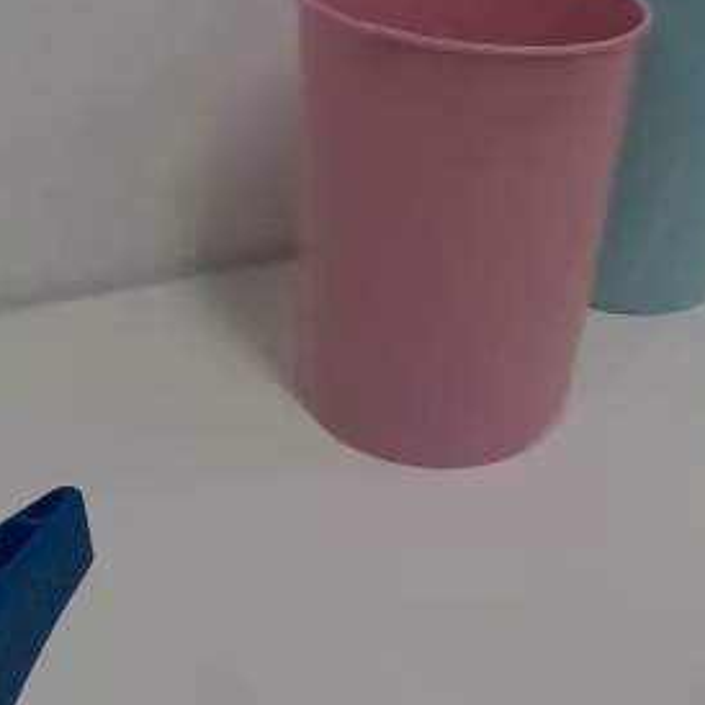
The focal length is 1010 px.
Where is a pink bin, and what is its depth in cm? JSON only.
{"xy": [456, 158], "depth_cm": 42.0}
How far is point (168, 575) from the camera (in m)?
0.433
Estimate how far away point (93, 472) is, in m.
0.484
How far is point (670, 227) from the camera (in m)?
0.619
